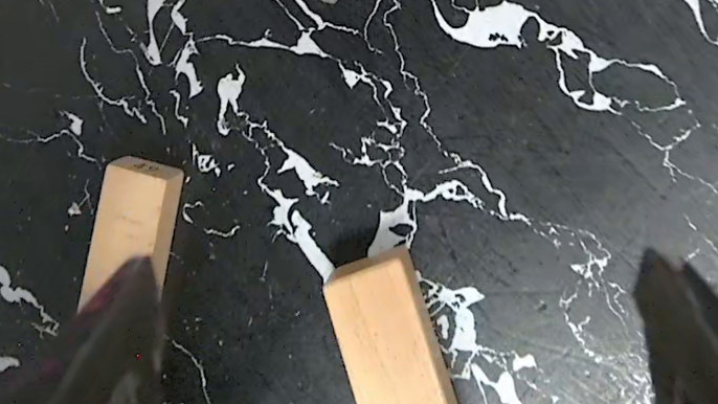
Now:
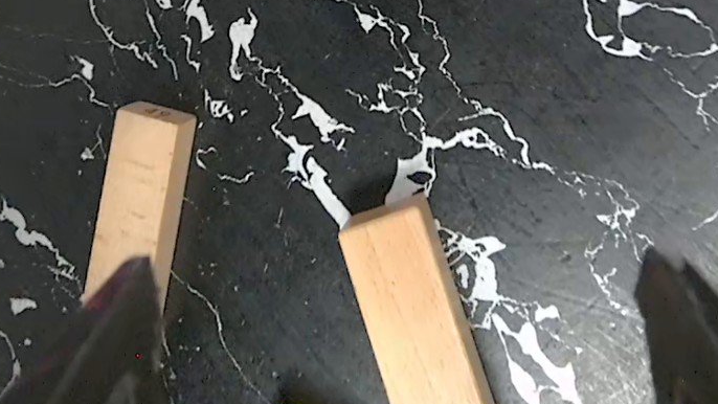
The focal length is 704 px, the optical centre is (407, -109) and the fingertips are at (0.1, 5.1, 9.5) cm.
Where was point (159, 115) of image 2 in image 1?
[147, 170]
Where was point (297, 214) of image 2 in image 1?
[282, 267]
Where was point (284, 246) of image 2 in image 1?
[268, 300]
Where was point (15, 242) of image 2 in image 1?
out of view
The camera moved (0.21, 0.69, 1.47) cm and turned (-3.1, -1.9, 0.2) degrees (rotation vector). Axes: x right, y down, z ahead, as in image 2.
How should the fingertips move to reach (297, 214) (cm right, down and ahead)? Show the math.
In image 1: (282, 267)
Lens distortion: small, but non-square pixels can throw off triangulation
Estimated depth ≈ 25.1 cm
Right of the camera ≈ -3.9 cm
Down from the camera ≈ 10.7 cm
Offset = (right, down, depth) − fingertips = (-3.9, 10.7, 25.1) − (0.1, 5.1, 9.5) = (-4.0, 5.6, 15.6) cm
Between the fingers? no
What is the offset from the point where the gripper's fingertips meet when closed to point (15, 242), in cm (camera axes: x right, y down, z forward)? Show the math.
In image 1: out of view, so can't triangulate
Estimated depth ≈ 27.3 cm
Right of the camera ≈ -15.2 cm
Down from the camera ≈ 12.7 cm
Offset = (right, down, depth) − fingertips = (-15.2, 12.7, 27.3) − (0.1, 5.1, 9.5) = (-15.3, 7.6, 17.8) cm
Between the fingers? no
